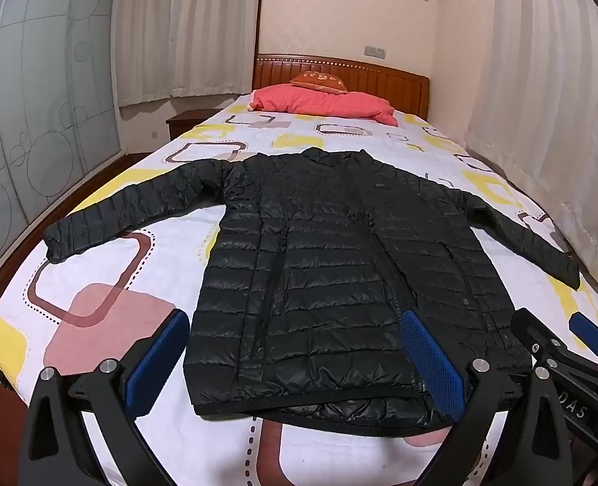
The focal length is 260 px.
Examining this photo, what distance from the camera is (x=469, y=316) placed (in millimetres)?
300

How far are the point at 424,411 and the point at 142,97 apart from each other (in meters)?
2.518

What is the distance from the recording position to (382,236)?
1.396 ft

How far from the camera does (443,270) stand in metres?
0.372

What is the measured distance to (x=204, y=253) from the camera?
378 millimetres

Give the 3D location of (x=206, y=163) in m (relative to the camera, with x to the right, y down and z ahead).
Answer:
(-0.200, -0.173, 0.518)

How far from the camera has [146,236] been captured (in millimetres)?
395

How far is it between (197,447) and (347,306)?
22.6 centimetres

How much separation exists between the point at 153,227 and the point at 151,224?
0.033 ft

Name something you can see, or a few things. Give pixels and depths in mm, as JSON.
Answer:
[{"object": "pink pillow", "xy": [321, 102], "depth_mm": 1322}, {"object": "bed", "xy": [89, 287], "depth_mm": 292}, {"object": "headboard", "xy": [379, 78], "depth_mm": 1556}, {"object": "black quilted jacket", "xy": [329, 262], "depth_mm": 352}]

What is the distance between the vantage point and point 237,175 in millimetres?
527

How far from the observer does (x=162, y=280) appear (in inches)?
12.94

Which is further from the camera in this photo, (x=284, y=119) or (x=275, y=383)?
(x=284, y=119)

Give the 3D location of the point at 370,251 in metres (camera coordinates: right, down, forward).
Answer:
(0.108, 0.013, 0.379)

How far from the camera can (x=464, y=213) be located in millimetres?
510

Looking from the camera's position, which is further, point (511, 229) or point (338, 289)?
point (511, 229)

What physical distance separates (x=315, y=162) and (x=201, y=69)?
5.247 ft

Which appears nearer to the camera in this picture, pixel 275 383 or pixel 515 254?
pixel 275 383
